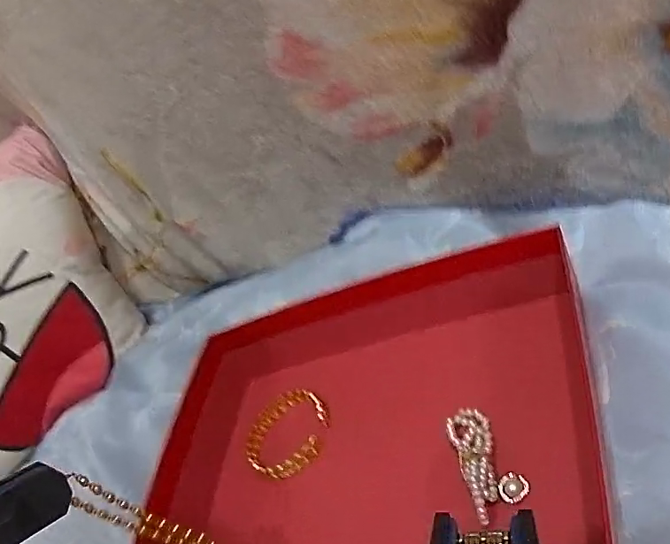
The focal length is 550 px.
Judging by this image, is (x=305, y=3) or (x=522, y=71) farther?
(x=305, y=3)

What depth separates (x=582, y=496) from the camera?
205mm

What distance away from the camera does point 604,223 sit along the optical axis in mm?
280

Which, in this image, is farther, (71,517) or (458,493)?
(71,517)

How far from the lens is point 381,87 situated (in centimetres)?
31.0

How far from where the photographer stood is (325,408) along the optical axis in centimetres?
32.5

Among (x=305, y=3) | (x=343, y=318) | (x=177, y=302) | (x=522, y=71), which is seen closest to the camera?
(x=522, y=71)

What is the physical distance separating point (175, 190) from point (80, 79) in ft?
0.456

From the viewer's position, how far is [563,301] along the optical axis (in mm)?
292

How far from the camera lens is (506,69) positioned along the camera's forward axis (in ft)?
0.867

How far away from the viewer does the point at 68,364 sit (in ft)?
1.734

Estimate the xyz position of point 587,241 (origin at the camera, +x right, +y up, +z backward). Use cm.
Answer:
(14.0, 2.1, -28.6)

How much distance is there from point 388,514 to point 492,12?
254 millimetres

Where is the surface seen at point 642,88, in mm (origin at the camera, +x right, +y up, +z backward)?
(141, 98, -230)

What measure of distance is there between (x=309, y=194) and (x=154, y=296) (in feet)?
0.975

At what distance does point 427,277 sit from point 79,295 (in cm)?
40.9

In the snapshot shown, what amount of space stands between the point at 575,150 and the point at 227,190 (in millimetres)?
279

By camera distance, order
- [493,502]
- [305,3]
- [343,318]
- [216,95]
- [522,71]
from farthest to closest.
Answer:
1. [216,95]
2. [343,318]
3. [305,3]
4. [522,71]
5. [493,502]

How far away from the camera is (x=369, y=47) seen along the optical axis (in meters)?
0.291

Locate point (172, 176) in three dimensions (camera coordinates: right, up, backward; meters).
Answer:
(-0.145, 0.087, -0.466)

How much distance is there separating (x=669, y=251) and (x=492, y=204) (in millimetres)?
124

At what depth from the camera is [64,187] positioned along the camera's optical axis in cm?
60.7

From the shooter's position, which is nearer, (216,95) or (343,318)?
(343,318)
